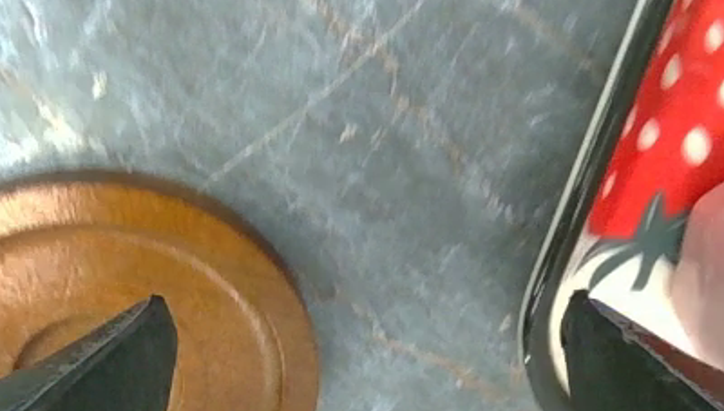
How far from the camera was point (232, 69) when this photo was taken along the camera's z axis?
0.590ft

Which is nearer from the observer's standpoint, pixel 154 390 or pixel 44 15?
pixel 154 390

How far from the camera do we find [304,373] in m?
0.199

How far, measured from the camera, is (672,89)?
0.198 meters

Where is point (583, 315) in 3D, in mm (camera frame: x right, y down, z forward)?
(39, 19, 136)

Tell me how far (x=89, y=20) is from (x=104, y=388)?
92 mm

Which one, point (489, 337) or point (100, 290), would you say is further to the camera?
point (489, 337)

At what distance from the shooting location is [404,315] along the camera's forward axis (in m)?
0.211

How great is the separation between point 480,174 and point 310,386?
0.070m

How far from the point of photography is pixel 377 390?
0.218 meters

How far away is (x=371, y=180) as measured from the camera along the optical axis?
0.642 ft

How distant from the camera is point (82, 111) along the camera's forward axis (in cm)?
17.7

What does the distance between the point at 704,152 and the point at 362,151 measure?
0.093 metres

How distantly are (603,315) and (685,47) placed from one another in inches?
3.82

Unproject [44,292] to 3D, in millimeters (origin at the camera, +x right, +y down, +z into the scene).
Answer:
(-74, 20, 182)

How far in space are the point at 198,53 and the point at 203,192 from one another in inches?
1.31

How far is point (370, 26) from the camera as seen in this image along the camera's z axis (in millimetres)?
182

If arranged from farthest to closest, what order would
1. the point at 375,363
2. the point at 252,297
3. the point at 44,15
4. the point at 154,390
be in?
the point at 375,363, the point at 252,297, the point at 44,15, the point at 154,390

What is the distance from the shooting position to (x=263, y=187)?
19.1cm

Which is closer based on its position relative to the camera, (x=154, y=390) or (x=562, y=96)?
(x=154, y=390)

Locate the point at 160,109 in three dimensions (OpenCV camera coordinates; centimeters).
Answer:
(-4.6, -2.2, 18.0)

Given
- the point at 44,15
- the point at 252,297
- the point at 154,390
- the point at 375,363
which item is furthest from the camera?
the point at 375,363

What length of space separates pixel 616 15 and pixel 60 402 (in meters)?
0.156
